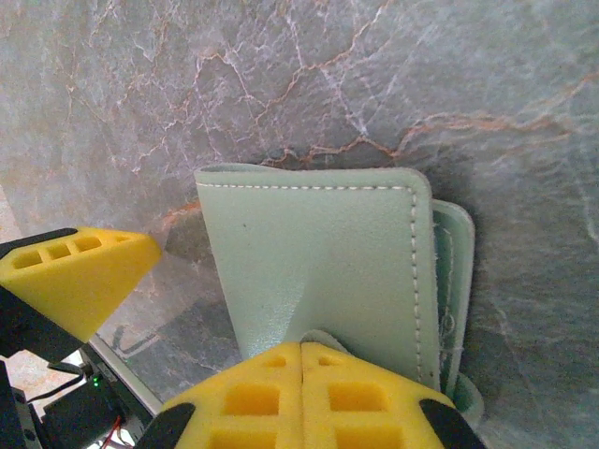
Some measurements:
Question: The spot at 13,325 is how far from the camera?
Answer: roughly 153 millimetres

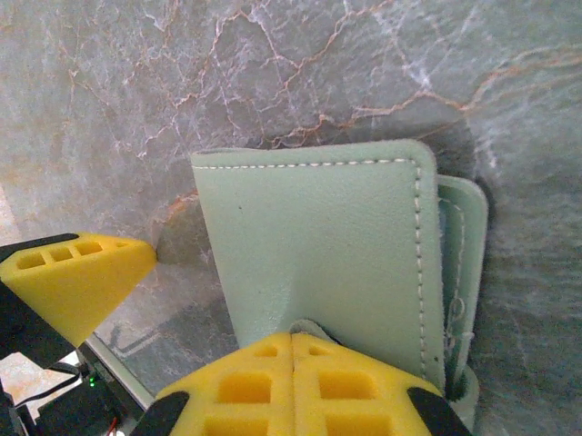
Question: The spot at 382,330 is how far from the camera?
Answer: roughly 77 millimetres

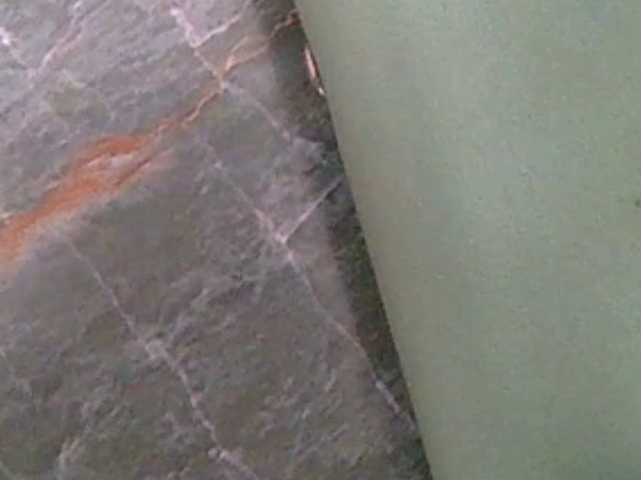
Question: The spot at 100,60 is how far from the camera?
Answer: roughly 97 millimetres

